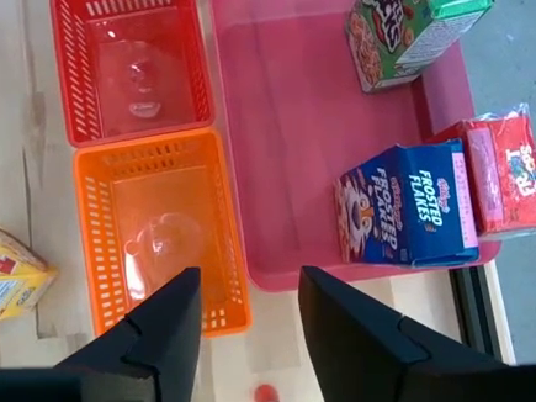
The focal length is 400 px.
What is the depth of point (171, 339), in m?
0.067
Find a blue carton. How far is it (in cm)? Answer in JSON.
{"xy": [408, 204], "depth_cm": 22.7}
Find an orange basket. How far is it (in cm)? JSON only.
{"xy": [155, 228], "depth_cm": 35.0}
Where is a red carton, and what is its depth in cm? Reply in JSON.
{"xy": [507, 174], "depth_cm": 22.6}
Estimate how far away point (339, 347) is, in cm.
8.2
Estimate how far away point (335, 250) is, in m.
0.349
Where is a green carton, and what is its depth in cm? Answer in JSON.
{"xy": [408, 38], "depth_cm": 27.6}
